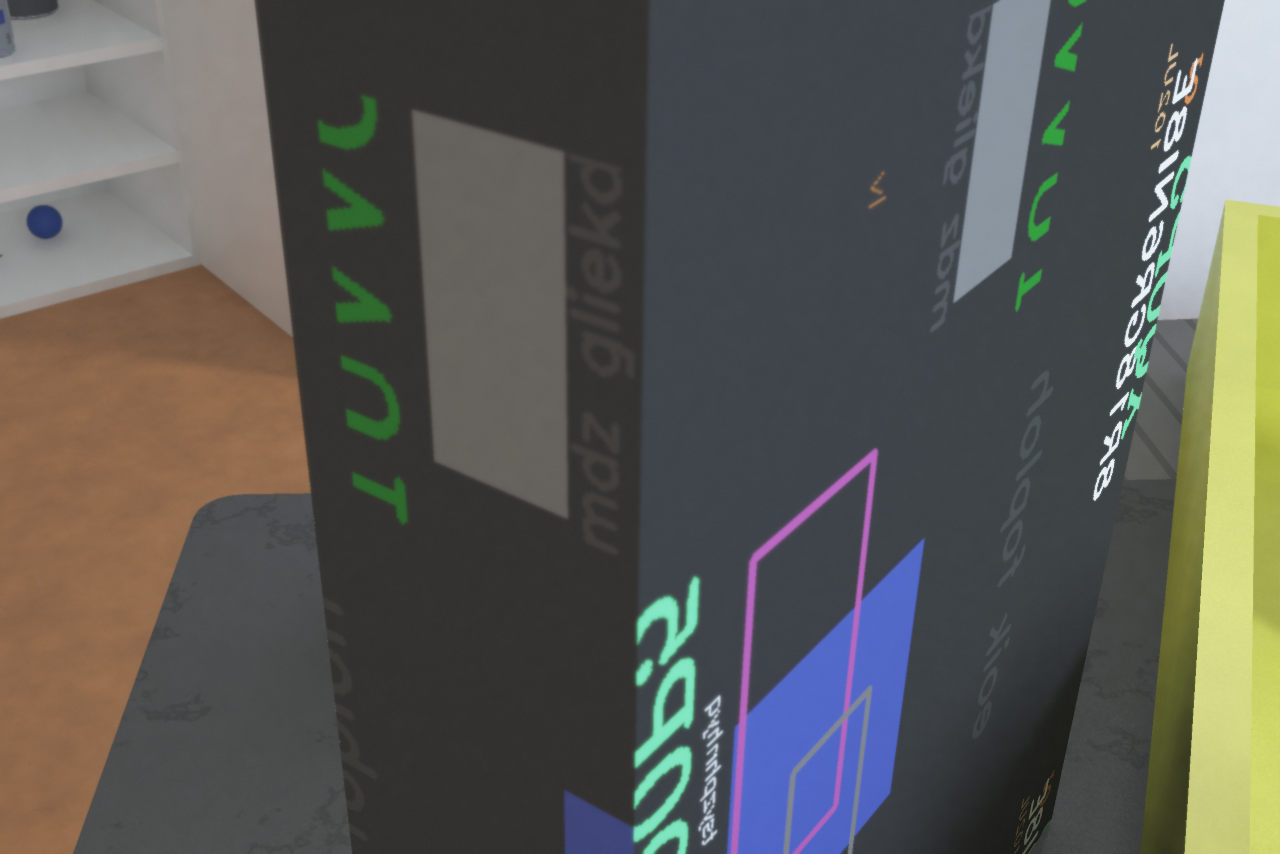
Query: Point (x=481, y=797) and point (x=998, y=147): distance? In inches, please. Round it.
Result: Around 5 inches, point to point.
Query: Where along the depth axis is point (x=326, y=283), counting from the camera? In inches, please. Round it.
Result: That's 7 inches.
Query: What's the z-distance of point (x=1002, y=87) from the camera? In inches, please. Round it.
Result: Close to 8 inches.
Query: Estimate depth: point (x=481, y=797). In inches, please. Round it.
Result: I'd say 8 inches.
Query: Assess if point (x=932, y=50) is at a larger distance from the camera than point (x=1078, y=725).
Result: no
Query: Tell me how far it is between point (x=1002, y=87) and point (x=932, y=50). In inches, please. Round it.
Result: Roughly 1 inch.
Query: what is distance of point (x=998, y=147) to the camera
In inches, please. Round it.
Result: Maybe 9 inches.
